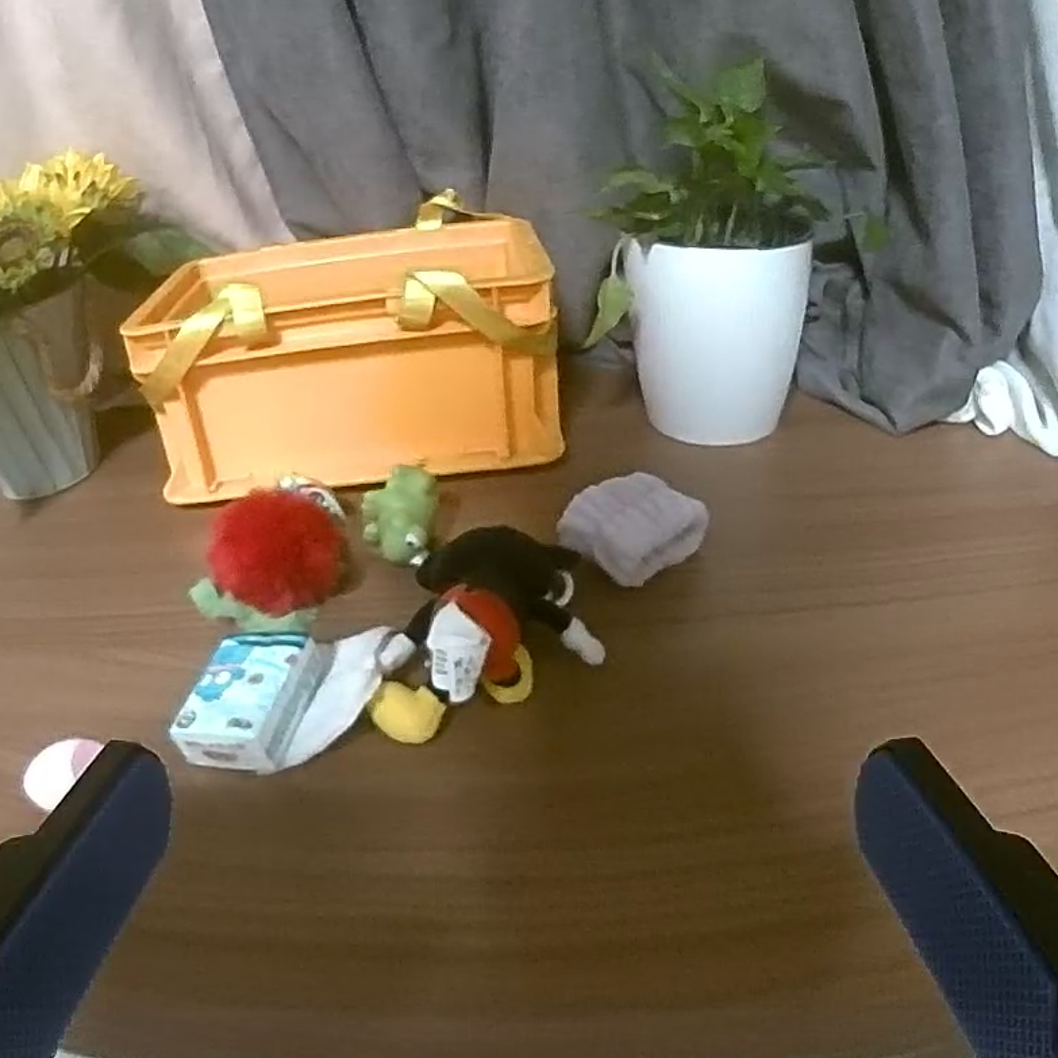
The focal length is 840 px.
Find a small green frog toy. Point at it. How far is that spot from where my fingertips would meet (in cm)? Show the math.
Where the fingertips would meet: at (520, 730), depth ≈ 12.9 cm
Small green frog toy: at (401, 507), depth ≈ 48.4 cm
Ahead = object depth − fingertip depth = 48.4 − 12.9 = 35.5 cm
Right of the fingertips ≈ -6.6 cm
Down from the fingertips ≈ -3.2 cm
Total distance = √(ahead² + right² + down²) = √(35.5² + (-6.6)² + (-3.2)²) = 36.2 cm
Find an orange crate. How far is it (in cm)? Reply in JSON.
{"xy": [365, 383], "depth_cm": 54.0}
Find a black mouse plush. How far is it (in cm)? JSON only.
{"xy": [493, 606], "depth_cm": 36.5}
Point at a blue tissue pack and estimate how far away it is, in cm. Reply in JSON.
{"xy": [243, 700], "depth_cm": 36.2}
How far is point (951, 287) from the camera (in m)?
0.53
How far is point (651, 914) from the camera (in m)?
0.29
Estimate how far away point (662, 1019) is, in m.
0.25
